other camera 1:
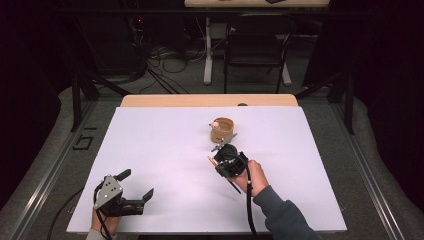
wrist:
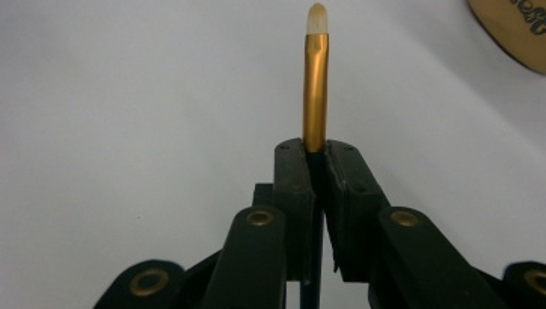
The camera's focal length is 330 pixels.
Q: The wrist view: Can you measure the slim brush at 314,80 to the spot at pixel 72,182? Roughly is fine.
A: Around 0.16m.
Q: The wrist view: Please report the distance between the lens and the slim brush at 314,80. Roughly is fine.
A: Around 0.08m.
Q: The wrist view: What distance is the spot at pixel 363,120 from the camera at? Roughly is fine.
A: Around 0.18m.
